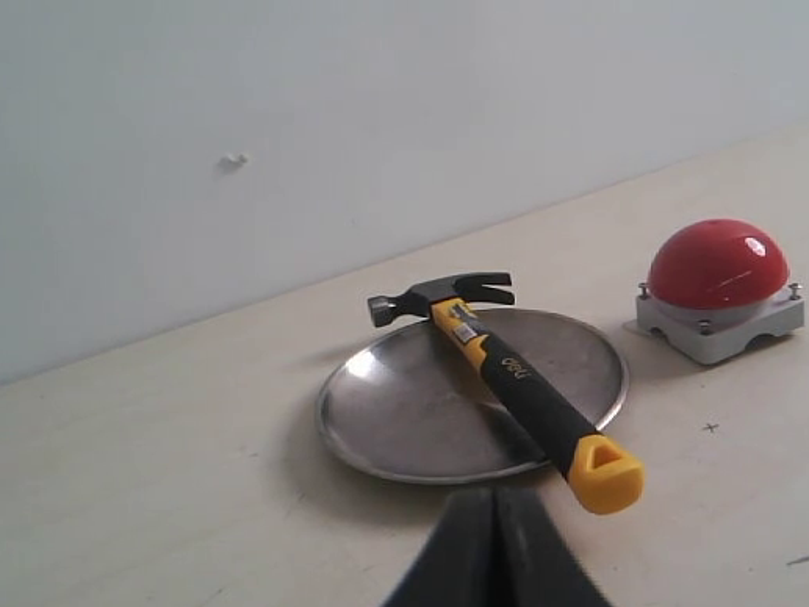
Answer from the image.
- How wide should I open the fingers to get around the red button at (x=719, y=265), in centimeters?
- 9 cm
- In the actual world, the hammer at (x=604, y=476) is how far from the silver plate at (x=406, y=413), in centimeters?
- 19 cm
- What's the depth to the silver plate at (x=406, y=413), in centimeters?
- 51 cm
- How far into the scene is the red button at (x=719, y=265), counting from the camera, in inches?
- 20 in
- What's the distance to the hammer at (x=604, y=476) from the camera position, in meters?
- 0.36 m
